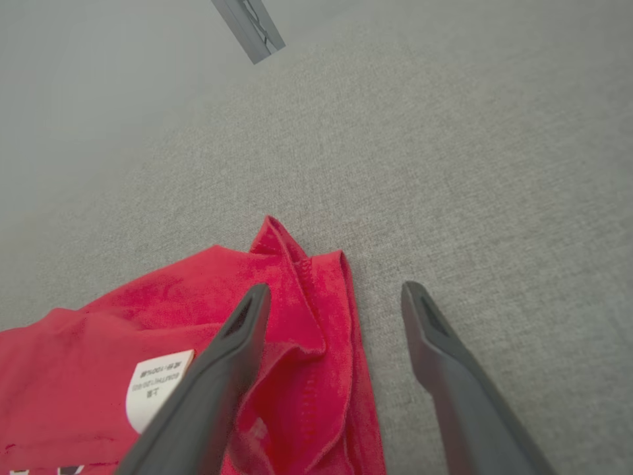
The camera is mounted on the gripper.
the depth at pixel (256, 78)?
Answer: 12.1 inches
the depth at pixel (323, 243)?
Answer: 5.9 inches
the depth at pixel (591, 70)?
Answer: 5.2 inches
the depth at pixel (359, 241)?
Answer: 5.6 inches
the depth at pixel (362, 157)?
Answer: 6.7 inches
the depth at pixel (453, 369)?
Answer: 2.8 inches
